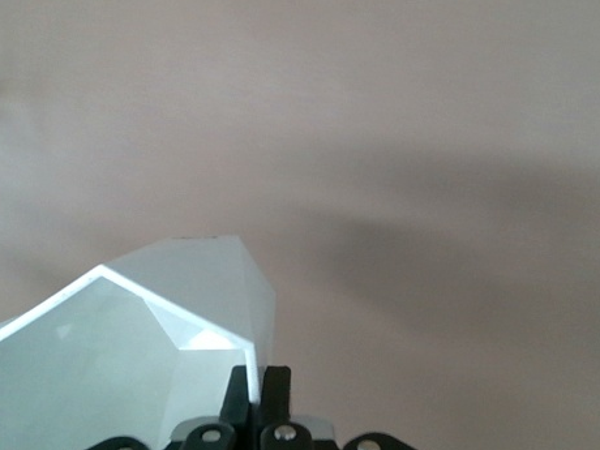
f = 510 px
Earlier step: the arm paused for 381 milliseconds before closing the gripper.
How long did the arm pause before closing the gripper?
The arm paused for 381 milliseconds.
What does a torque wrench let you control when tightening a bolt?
The amount of turning force
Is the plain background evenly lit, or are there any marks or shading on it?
It has soft, blurry dark shadows across it, mostly on the right side.
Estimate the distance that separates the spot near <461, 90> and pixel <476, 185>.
~71 mm
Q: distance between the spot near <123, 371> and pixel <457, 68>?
~307 mm
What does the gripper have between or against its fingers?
It appears to be gripping the edge of a pale, angular, hollow object.
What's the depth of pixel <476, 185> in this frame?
~373 mm
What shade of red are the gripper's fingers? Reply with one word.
Black
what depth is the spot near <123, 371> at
~199 mm
